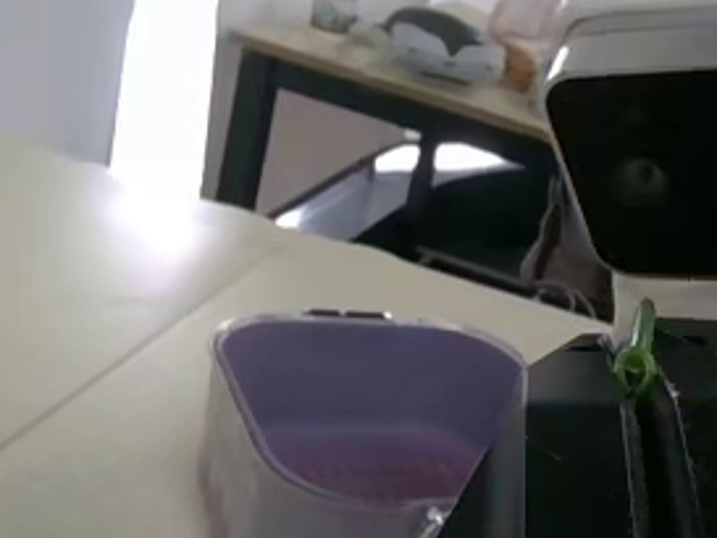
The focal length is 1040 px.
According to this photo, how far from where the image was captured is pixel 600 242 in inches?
6.18

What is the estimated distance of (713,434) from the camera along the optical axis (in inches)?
2.70

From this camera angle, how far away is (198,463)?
484 millimetres

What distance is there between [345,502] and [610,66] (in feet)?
0.80

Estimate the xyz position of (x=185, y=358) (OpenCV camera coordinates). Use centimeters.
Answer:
(-9.1, 4.8, 57.4)

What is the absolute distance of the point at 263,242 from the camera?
77.0cm

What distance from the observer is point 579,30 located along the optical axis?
0.464ft

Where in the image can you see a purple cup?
(353,473)

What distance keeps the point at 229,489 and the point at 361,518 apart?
6.7cm

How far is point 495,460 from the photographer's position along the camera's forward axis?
0.238 feet

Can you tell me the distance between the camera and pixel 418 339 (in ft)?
1.64

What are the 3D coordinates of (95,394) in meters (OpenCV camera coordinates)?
(-0.125, 0.061, 0.523)

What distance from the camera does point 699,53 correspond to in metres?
0.13
